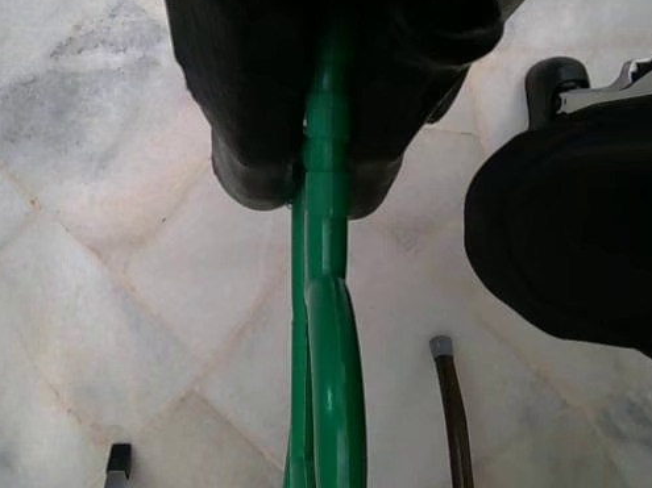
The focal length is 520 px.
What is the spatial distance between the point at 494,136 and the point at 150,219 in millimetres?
416

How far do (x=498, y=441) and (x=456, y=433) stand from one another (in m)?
0.130

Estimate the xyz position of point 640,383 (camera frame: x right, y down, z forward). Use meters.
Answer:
(0.378, 0.168, 0.650)

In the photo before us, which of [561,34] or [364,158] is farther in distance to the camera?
[561,34]

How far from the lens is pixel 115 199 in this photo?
60.4cm

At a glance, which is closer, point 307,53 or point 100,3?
point 307,53

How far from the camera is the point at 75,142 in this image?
23.59 inches

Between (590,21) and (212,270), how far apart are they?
0.531m

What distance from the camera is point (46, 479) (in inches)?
23.66

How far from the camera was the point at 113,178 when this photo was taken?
603 millimetres

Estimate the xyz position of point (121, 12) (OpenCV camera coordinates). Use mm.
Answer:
(-240, -273, 599)

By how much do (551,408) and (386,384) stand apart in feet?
0.660

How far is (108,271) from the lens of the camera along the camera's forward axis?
0.605 meters

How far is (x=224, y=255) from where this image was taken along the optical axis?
2.010ft

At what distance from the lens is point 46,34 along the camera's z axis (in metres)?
0.594

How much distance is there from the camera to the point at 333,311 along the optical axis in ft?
0.201

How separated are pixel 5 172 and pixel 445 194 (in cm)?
52.2

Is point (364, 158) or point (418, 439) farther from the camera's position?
point (418, 439)

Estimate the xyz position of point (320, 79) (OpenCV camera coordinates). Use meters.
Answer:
(-0.001, -0.020, 0.063)

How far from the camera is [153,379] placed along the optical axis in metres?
0.608

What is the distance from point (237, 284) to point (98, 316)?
17.1 centimetres
